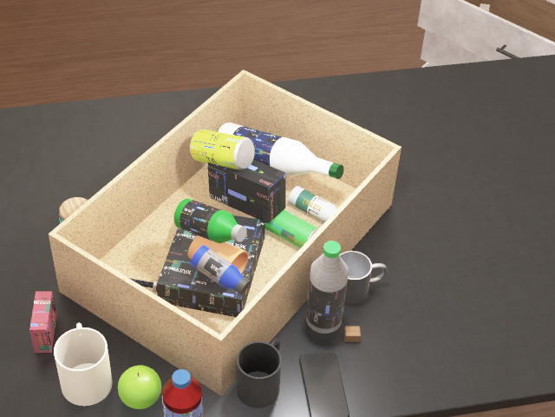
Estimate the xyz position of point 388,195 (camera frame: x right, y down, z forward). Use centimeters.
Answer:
(23.2, -2.8, 214.0)

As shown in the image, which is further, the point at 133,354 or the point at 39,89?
the point at 39,89

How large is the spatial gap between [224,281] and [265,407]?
0.237m

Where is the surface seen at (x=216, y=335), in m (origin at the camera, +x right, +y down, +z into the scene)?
(-0.104, 0.216, 1.731)

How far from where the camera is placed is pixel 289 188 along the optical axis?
2.209m

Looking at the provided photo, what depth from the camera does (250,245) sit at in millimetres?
2018

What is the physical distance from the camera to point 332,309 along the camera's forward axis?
1900mm

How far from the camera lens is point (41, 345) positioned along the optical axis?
1.881 m

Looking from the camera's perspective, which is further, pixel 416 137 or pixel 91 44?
pixel 91 44

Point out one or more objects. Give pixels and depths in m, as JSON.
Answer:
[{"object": "mug", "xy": [82, 355], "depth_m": 1.862}, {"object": "bottle", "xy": [219, 269], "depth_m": 1.846}]

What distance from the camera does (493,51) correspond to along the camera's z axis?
300.9cm

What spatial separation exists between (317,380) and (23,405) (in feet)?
1.740

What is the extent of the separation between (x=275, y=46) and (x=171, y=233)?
1.877m

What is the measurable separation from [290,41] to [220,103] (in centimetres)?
175.2

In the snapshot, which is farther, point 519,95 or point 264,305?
point 519,95

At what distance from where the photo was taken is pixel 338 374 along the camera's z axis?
1879 mm

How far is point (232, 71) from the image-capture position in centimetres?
374.1

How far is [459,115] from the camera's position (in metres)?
2.398
